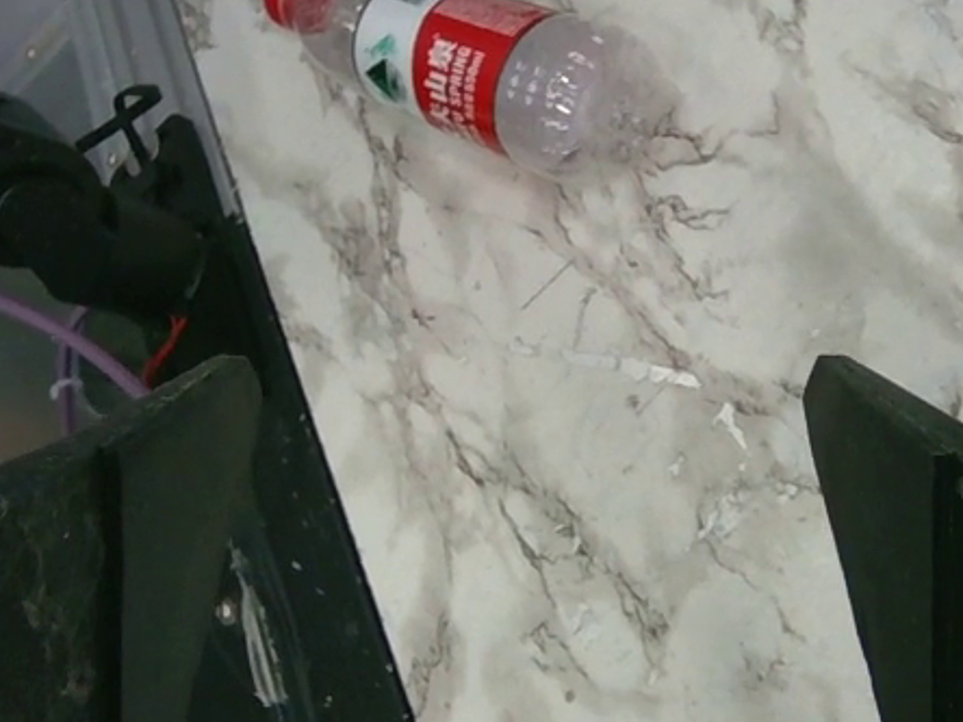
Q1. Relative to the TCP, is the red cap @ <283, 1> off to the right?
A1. Nope

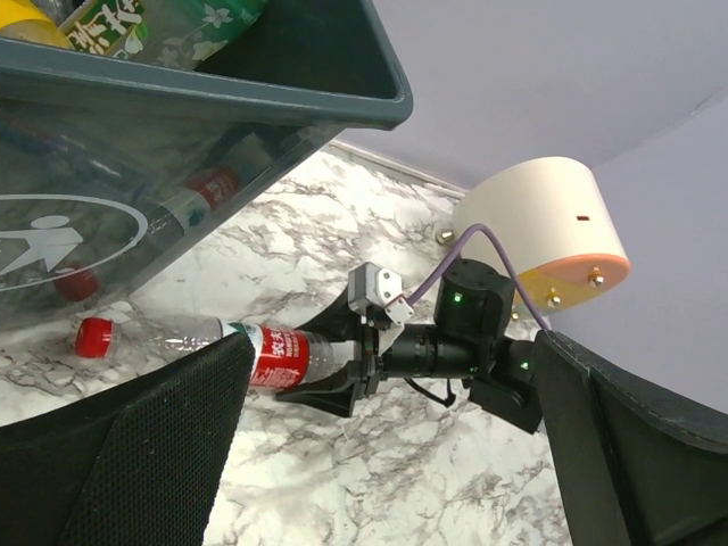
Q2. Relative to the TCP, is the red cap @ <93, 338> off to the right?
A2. Nope

